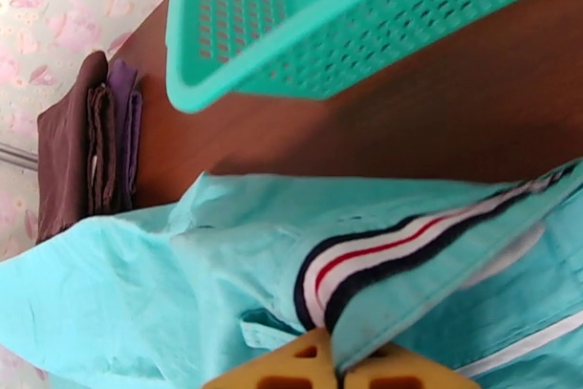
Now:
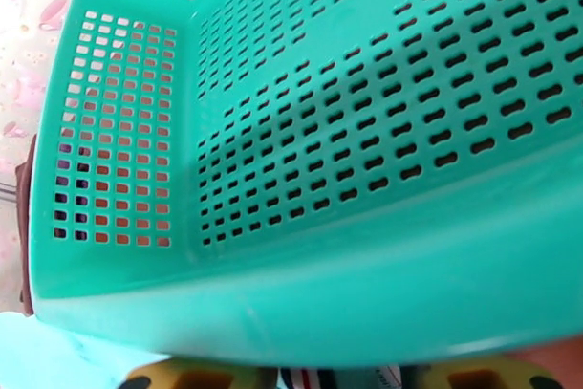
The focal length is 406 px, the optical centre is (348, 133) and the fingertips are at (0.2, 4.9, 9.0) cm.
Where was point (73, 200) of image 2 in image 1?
[215, 32]
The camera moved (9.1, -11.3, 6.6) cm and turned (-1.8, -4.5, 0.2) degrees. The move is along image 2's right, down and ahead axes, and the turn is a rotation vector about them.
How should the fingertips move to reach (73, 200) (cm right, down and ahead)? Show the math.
In image 1: (215, 32)
Lens distortion: too large to triangulate
Depth ~ 18.8 cm
Right of the camera ~ -15.9 cm
Down from the camera ~ 3.9 cm
From the fingertips = (right, down, depth) - fingertips = (-15.9, 3.9, 18.8) - (0.2, 4.9, 9.0) = (-16.1, -1.0, 9.8) cm
Would closing now pinch that exact spot? no
